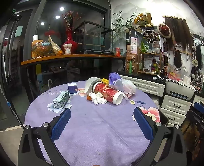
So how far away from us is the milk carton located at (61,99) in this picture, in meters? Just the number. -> 0.330
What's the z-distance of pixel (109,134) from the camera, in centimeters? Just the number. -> 21.3
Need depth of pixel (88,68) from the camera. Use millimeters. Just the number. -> 1917
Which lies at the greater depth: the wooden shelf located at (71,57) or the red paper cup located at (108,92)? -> wooden shelf
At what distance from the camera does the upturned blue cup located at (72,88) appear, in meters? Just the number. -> 0.483
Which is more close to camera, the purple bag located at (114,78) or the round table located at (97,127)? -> round table
